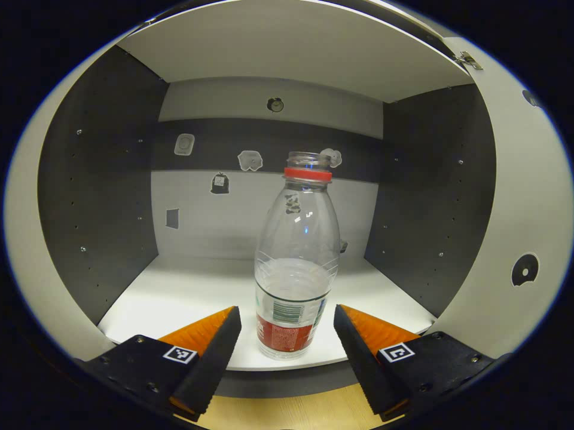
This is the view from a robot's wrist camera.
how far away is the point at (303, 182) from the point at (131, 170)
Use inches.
Looks like 12.0 in.

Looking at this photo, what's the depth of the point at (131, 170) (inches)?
Roughly 9.3 in.

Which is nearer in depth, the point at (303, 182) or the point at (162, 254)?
That would be the point at (303, 182).

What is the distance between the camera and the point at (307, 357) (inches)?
Maybe 6.3 in.

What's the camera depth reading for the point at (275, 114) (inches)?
It's 12.7 in away.

